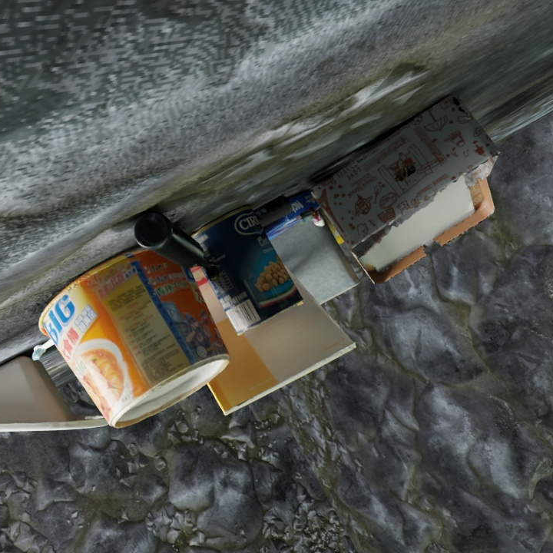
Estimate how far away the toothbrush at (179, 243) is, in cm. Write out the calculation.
Edges: (134, 224), (216, 267)
Actual span across the view ≈ 7.5 cm
Span in the image = sqrt((216 - 134)^2 + (267 - 224)^2) = 93 px
Focal length ≈ 700 px
Depth = focal length * actual span / span in the image = 700 * 7.5 / 93 = 56.5 cm
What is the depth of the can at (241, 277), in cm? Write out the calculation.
Edges: (215, 219), (271, 317)
Actual span across the view ≈ 11.3 cm
Span in the image = sqrt((271 - 215)^2 + (317 - 219)^2) = 113 px
Depth = focal length * actual span / span in the image = 700 * 11.3 / 113 = 70.0 cm
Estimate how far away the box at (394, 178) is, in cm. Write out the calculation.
Edges: (337, 240), (491, 140)
Actual span across the view ≈ 21.3 cm
Span in the image = sqrt((491 - 337)^2 + (240 - 140)^2) = 184 px
Depth = focal length * actual span / span in the image = 700 * 21.3 / 184 = 81.0 cm
